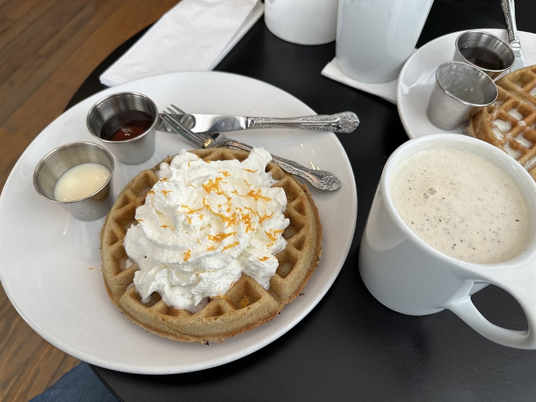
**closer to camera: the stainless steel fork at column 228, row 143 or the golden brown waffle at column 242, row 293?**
The golden brown waffle.

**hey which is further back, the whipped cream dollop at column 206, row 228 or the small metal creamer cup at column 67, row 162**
The small metal creamer cup.

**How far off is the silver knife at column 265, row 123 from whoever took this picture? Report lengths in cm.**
49.0 cm.

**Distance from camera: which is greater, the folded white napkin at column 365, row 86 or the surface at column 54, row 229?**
The folded white napkin at column 365, row 86.

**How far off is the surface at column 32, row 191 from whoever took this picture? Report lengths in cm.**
46.2 cm.

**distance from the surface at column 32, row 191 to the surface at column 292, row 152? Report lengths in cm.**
23.5 cm.

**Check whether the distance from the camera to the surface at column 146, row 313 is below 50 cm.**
Yes.

